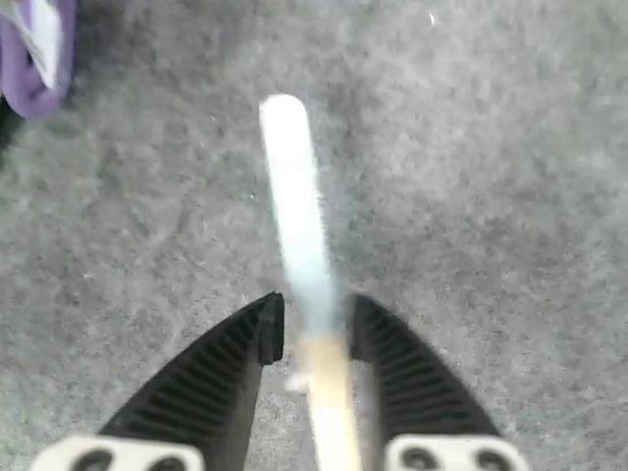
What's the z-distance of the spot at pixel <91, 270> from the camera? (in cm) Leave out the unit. 15.7
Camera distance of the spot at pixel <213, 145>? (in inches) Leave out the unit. 5.9
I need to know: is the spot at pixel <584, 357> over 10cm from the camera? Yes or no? Yes.
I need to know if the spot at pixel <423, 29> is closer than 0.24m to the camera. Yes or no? Yes.
